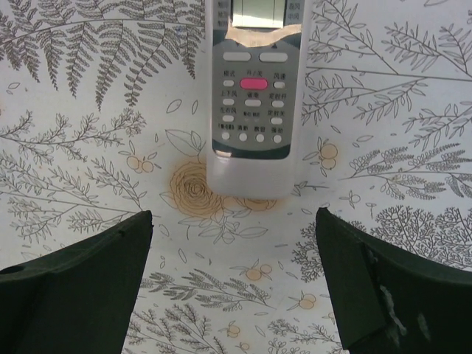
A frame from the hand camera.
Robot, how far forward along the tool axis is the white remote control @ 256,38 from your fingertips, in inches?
2.6 in

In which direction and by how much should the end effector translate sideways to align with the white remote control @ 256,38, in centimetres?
right: 1.1 cm

